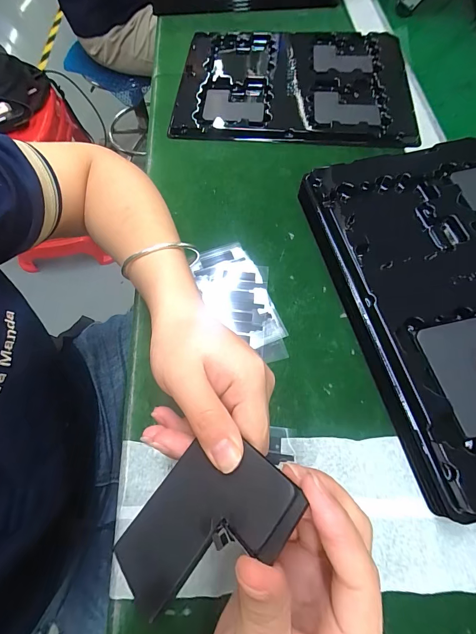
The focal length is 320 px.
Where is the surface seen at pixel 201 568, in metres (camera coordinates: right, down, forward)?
(-0.026, 0.165, 0.232)

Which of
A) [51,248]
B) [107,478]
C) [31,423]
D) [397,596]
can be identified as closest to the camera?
[397,596]

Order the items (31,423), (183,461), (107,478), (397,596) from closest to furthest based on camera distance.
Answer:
1. (183,461)
2. (397,596)
3. (31,423)
4. (107,478)

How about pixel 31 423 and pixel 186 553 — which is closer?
pixel 186 553

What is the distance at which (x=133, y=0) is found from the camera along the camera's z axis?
28.88 inches

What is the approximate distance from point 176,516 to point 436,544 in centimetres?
19.1

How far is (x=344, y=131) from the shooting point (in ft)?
1.234

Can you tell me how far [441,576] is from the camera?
238 millimetres

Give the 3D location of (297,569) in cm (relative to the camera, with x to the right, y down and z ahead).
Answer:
(2.8, 12.1, 17.4)

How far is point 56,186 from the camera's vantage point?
0.249 m

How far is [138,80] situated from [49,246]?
61.9cm

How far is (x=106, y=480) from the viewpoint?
0.430 meters

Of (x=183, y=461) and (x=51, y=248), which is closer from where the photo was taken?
(x=183, y=461)

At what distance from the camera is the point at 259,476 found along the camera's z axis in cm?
15.4

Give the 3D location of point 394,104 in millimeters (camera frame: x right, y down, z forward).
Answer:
(184, -255, 378)

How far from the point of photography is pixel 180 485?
0.166 m

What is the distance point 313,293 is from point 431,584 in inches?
8.38

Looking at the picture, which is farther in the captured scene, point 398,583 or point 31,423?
point 31,423

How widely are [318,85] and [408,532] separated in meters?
0.479

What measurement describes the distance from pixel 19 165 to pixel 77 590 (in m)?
0.472

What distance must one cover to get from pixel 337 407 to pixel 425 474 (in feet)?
0.220

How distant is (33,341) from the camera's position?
0.855 feet

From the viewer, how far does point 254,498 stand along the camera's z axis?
0.491 ft
